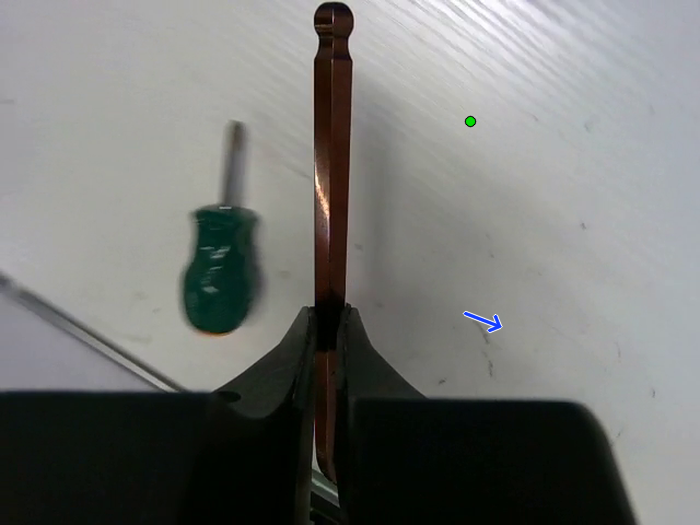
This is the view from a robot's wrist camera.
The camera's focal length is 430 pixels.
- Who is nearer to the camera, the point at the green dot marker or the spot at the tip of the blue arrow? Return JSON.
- {"answer": "point at the green dot marker"}
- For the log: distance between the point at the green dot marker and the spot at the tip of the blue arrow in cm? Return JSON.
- {"answer_cm": 9.7}
